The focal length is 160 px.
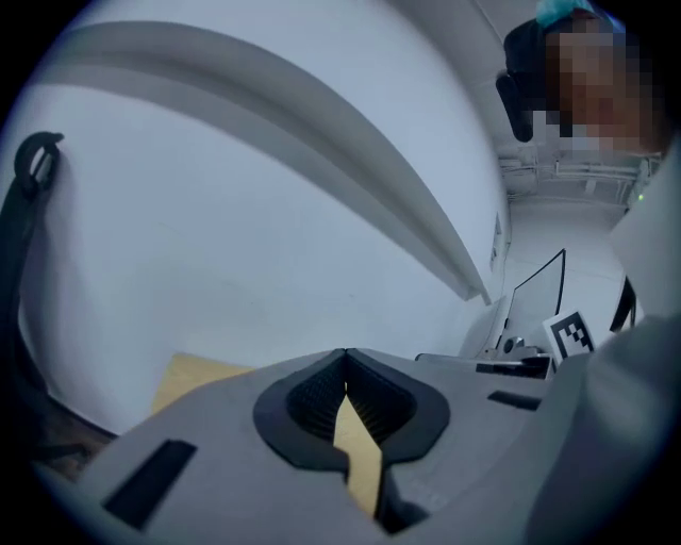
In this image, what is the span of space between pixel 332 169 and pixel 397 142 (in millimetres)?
216

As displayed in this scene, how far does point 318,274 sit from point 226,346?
0.361 m

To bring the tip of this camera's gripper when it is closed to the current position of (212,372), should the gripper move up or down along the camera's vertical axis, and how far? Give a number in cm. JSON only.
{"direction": "down", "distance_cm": 21.5}

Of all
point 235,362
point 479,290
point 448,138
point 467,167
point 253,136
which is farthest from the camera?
point 479,290

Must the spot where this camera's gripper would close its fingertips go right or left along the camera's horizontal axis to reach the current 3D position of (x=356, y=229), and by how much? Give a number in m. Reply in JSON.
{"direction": "right", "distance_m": 0.041}

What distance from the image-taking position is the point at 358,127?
1.131ft

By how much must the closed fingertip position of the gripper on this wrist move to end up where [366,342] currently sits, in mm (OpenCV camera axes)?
(99, 268, 584)

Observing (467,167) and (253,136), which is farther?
(467,167)

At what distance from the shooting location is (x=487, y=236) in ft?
3.684

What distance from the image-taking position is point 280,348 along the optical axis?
477mm

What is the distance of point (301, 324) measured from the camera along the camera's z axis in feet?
1.664

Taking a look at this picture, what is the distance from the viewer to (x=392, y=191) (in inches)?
23.51

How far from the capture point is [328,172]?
18.19 inches

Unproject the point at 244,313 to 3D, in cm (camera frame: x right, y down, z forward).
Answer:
(-28.0, 11.8, 40.5)

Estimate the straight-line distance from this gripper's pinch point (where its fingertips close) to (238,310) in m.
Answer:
0.417

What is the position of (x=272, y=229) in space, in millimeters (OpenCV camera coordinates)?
(-193, -117, 412)

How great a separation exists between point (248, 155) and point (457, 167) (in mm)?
907

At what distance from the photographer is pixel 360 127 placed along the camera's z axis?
0.341 m

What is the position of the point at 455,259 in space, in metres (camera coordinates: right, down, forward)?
(0.804, -0.092, 1.006)

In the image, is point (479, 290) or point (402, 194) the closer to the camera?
point (402, 194)

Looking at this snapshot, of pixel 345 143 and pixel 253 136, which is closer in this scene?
pixel 253 136

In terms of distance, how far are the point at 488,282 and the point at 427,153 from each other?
1679 mm

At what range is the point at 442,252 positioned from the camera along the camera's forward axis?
958 millimetres

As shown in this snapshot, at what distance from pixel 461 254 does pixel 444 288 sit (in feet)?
0.946

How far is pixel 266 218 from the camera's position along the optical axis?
0.398m

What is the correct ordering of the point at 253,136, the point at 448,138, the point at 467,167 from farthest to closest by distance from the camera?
the point at 467,167, the point at 448,138, the point at 253,136

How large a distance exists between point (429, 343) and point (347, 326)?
888mm
